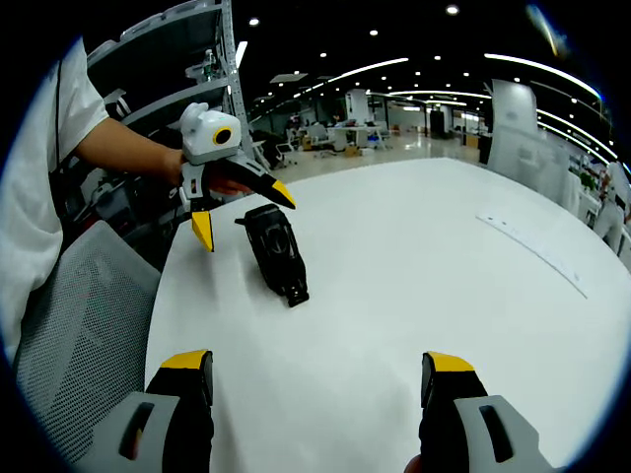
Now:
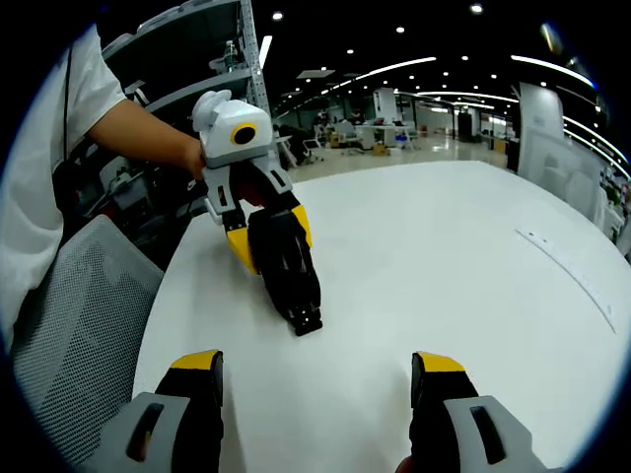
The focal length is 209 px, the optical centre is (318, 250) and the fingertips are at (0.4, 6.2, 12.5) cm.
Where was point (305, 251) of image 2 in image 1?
[292, 238]
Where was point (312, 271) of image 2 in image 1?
[298, 254]
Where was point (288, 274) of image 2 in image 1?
[279, 259]
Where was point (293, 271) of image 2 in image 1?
[283, 254]
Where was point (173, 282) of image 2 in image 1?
[171, 281]
